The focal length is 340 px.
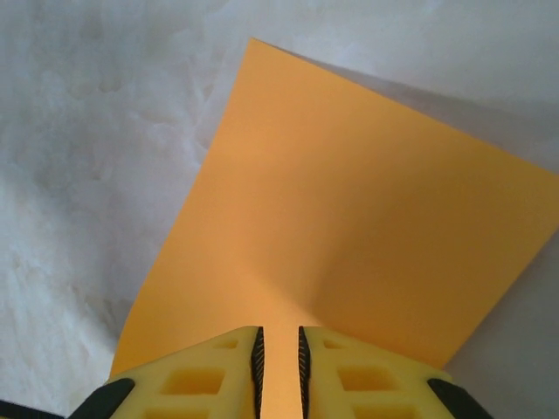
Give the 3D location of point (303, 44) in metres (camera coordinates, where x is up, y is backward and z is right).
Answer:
(0.050, -0.101, 0.007)

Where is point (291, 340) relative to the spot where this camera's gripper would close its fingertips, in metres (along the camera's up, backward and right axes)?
(-0.006, -0.019, 0.003)

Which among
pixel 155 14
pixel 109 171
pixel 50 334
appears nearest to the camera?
pixel 155 14

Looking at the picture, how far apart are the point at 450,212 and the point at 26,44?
10.11 inches

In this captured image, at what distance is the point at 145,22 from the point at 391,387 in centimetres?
15.7

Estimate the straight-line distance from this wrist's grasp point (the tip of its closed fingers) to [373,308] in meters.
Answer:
0.027

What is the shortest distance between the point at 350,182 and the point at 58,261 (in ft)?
0.670

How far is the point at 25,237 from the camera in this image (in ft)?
0.799

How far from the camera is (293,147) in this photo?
0.341ft

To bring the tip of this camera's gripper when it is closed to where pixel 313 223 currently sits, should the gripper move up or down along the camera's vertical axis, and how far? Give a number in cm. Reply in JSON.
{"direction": "up", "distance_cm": 3.2}

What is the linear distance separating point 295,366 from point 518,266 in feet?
0.234

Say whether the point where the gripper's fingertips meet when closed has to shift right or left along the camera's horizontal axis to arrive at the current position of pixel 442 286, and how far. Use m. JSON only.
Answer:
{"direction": "right", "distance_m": 0.040}

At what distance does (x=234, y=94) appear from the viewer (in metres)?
0.118

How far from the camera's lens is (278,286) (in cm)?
11.2

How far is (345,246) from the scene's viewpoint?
0.097 metres

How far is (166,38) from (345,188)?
9.8 centimetres

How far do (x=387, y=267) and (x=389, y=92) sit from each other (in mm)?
46

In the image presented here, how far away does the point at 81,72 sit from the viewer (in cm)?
17.6

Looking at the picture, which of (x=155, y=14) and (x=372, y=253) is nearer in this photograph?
(x=372, y=253)

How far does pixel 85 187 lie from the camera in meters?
0.186

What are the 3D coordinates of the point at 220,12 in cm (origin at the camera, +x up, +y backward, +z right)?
(7.0, -11.8, -2.0)

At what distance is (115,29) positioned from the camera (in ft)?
0.507

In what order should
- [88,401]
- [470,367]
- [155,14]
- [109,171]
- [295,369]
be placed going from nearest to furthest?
[88,401], [470,367], [295,369], [155,14], [109,171]

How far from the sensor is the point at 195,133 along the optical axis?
13.1 centimetres

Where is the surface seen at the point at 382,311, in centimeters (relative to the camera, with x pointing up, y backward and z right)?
(-2.7, -9.3, 2.8)

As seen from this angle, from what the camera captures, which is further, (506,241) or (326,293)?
(326,293)

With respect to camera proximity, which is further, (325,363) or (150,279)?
(150,279)
